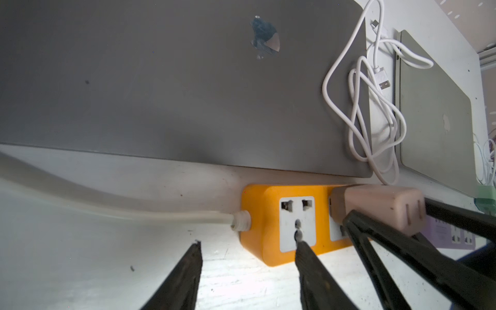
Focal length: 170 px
Operator question: is the purple power strip near column 445, row 236 on the right of the gripper?
Yes.
How far does the hand have to reach forward to get level with the purple power strip near column 445, row 236? Tell me briefly.
Close to 0.095 m.
